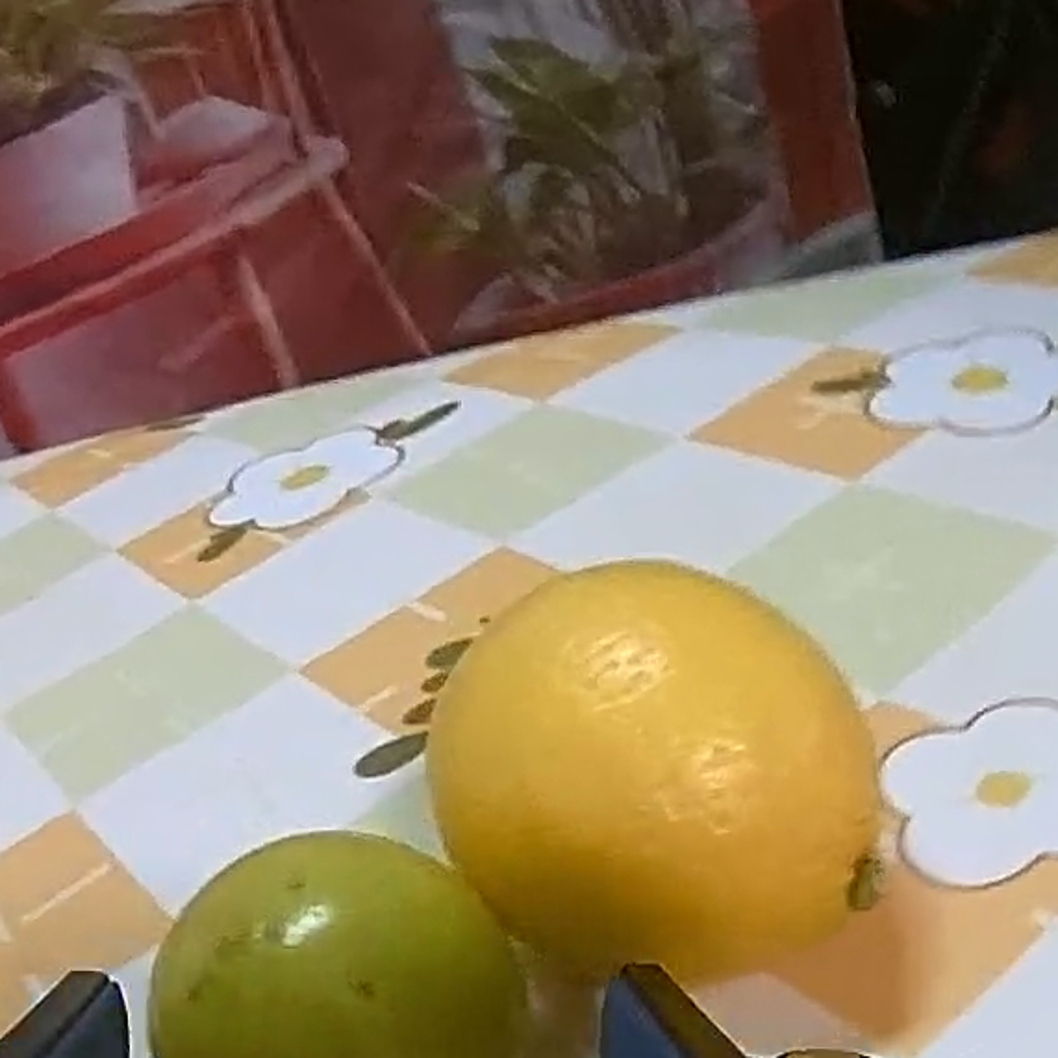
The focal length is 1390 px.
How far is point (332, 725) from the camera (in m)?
0.272
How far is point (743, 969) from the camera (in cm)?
16.6
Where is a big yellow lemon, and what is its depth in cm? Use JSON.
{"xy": [649, 762], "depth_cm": 16.1}
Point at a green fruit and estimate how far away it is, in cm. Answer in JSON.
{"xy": [340, 1003], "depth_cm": 15.5}
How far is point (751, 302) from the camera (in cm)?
38.2
